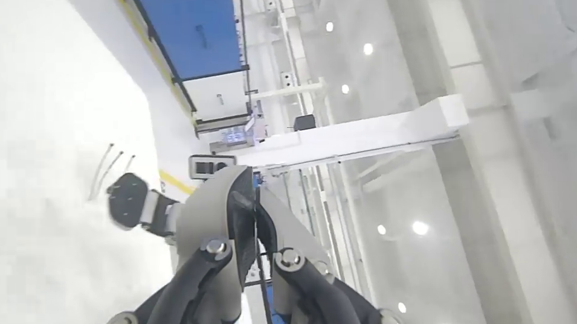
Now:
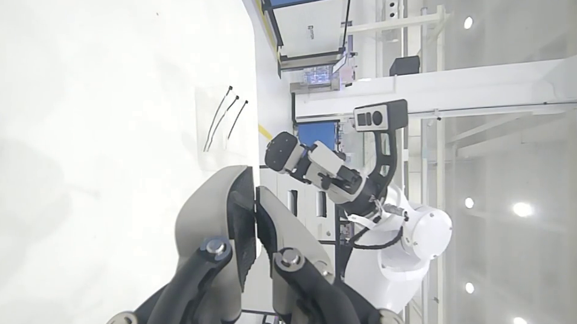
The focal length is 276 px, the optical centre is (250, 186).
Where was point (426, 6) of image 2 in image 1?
[311, 78]
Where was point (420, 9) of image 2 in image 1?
[307, 80]
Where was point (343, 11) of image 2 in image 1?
[244, 83]
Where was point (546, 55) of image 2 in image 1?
[403, 105]
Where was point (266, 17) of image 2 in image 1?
[177, 88]
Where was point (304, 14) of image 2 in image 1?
[211, 85]
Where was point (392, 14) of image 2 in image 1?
[288, 84]
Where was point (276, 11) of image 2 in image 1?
[185, 83]
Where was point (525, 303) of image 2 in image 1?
[445, 309]
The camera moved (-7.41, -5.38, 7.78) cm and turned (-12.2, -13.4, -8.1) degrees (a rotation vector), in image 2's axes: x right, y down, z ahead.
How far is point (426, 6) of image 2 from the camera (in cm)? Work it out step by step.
Same point in image 1: (311, 78)
Lens distortion: small
Without the rotation = (311, 78) rotated by (12.2, 13.4, 8.1) degrees = (420, 5)
Parallax in x = 420 - 426 = -6 px, too small to triangulate
Estimated depth ≈ 408.1 cm
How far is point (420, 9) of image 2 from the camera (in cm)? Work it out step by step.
Same point in image 1: (307, 80)
Lens distortion: small
Without the rotation = (307, 80) rotated by (12.2, 13.4, 8.1) degrees = (414, 7)
Parallax in x = 414 - 420 = -6 px, too small to triangulate
Estimated depth ≈ 421.0 cm
